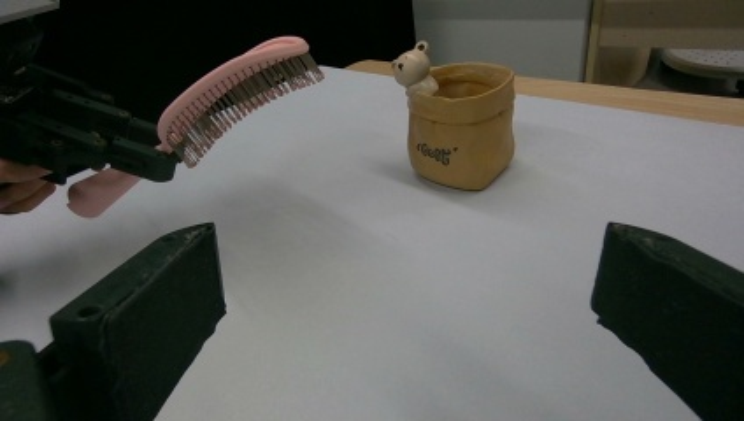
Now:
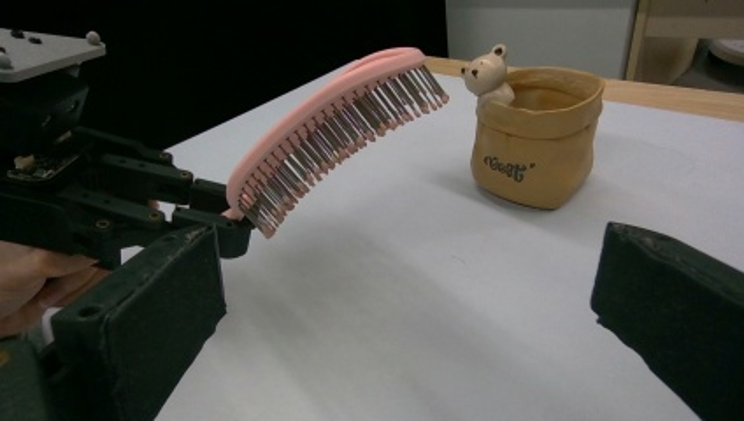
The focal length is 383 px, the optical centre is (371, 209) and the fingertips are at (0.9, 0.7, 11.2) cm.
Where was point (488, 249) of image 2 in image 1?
[418, 227]
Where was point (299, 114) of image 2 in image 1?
[211, 78]
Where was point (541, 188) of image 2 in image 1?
[465, 170]
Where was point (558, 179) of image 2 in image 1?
[480, 162]
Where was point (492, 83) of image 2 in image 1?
[416, 75]
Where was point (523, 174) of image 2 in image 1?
[449, 158]
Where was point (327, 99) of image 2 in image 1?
[231, 69]
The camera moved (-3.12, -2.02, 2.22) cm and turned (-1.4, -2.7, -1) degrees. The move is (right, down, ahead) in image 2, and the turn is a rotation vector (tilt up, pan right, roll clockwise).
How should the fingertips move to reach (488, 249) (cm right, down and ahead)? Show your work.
Match in image 1: (418, 227)
Lens distortion: small
Corrected for the turn = (418, 227) rotated by (1.4, 2.7, 1) degrees = (436, 219)
Shift in x = 436 - 488 = -52 px
Pixels from centre = 436 - 371 = 65 px
Depth = (focal length * move right - pixels from centre * move ahead) / shift = (383 * (-3.12) - 65 * 2.22) / (-52) = (-1194.96 - 144.3) / (-52) = -1339.26 / (-52) = 25.8 cm
Right of the camera = (x - centre x) * depth / focal length = (488 - 371) * 25.8 / 383 = 7.9 cm
Down from the camera = (y - centre y) * depth / focal length = (249 - 209) * 25.8 / 383 = 2.7 cm
Offset = (right, down, depth) - fingertips = (7.9, 2.7, 25.8) - (0.9, 0.7, 11.2) = (7.0, 2.0, 14.6) cm
Is that point where the fingertips would close? no
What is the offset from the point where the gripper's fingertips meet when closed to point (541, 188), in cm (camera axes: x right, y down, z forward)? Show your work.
Match in image 1: (465, 170)
Lens distortion: small
Corrected for the turn = (465, 170) rotated by (1.4, 2.7, 1) degrees = (485, 162)
Shift in x = 485 - 541 = -56 px
Pixels from centre = 485 - 371 = 114 px
Depth = (focal length * move right - pixels from centre * move ahead) / shift = (383 * (-3.12) - 114 * 2.22) / (-56) = (-1194.96 - 253.08) / (-56) = -1448.04 / (-56) = 25.9 cm
Right of the camera = (x - centre x) * depth / focal length = (541 - 371) * 25.9 / 383 = 11.5 cm
Down from the camera = (y - centre y) * depth / focal length = (188 - 209) * 25.9 / 383 = -1.4 cm
Offset = (right, down, depth) - fingertips = (11.5, -1.4, 25.9) - (0.9, 0.7, 11.2) = (10.6, -2.1, 14.7) cm
Is that point where the fingertips would close? no
